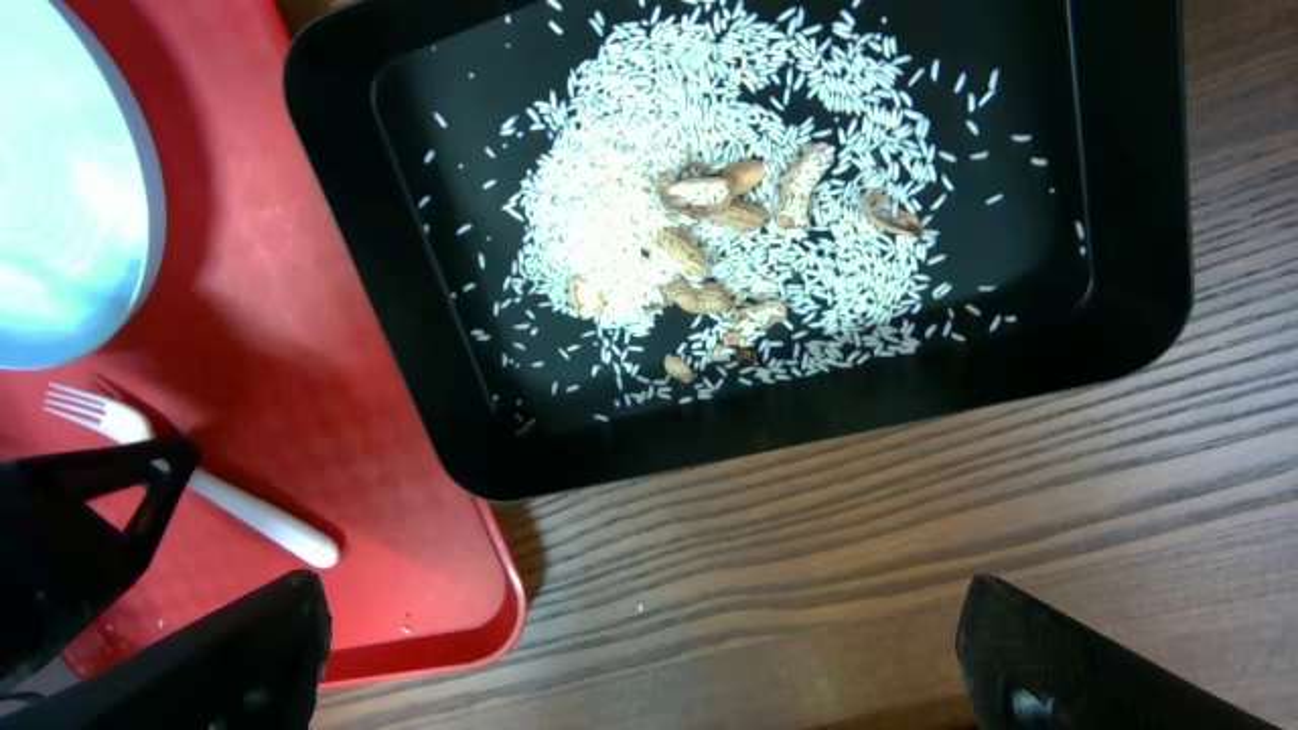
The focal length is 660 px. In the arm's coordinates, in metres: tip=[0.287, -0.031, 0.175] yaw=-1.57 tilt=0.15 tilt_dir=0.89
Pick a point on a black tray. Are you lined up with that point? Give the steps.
Black tray: at (1098, 301)
Spot straight below the gripper: (697, 306)
Error right in the picture ≈ 0.148 m
Error up in the picture ≈ 0.008 m
Picture right, in the arm's axes = (cos(yaw), sin(yaw)) = (cos(-1.57), sin(-1.57)) = (0.001, -1.000)
Picture up, in the arm's axes = (-sin(yaw), cos(yaw)) = (1.000, 0.001)
Move = error right · picture right + error up · picture up = 0.148 · (0.001, -1.000) + 0.008 · (1.000, 0.001) = (0.008, -0.148) m
Target = tip + move = (0.287, -0.031) + (0.008, -0.148) = (0.295, -0.179) m
Length of the move = √(0.008² + (-0.148)²) = 0.148 m
Lined up (within 0.02 m)? 0.148 ≥ 0.02, so no
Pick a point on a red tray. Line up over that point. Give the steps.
Red tray: at (250, 353)
Spot straight below the gripper: (697, 306)
Error right in the picture ≈ -0.207 m
Error up in the picture ≈ -0.033 m
Picture right, in the arm's axes = (cos(yaw), sin(yaw)) = (cos(-1.57), sin(-1.57)) = (0.001, -1.000)
Picture up, in the arm's axes = (-sin(yaw), cos(yaw)) = (1.000, 0.001)
Move = error right · picture right + error up · picture up = -0.207 · (0.001, -1.000) + (-0.033) · (1.000, 0.001) = (-0.033, 0.207) m
Target = tip + move = (0.287, -0.031) + (-0.033, 0.207) = (0.254, 0.176) m
Length of the move = √((-0.033)² + 0.207²) = 0.210 m
Already lined up (within 0.02 m)? 0.210 ≥ 0.02, so no
